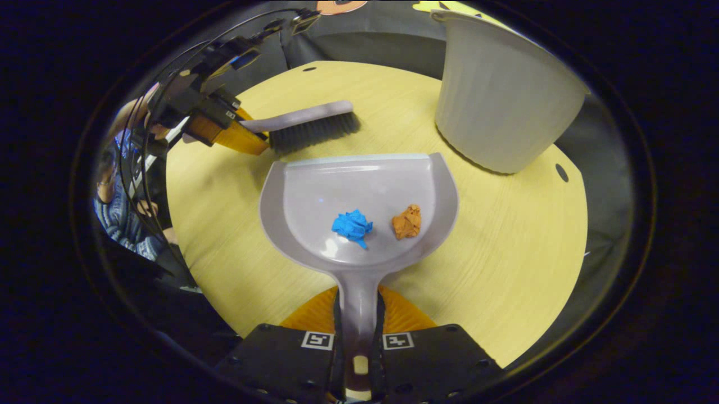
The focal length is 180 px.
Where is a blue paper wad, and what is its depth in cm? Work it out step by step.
Pixel: (353, 225)
Edges: (338, 216), (369, 233)
Size in the image = √((369 - 338)² + (233 - 216)²) = 35 px
Actual size ≈ 3.4 cm
Depth = focal length · actual size / size in the image = 180 · 3.4 / 35 = 17.5 cm
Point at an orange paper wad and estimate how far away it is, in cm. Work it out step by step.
Pixel: (407, 221)
Edges: (392, 225), (421, 219)
Size in the image = √((421 - 392)² + (225 - 219)²) = 30 px
Actual size ≈ 2.9 cm
Depth = focal length · actual size / size in the image = 180 · 2.9 / 30 = 17.4 cm
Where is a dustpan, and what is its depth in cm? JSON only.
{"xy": [359, 196], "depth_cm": 18.7}
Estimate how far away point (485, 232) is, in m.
0.17
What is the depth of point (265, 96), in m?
0.36
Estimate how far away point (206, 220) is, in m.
0.19
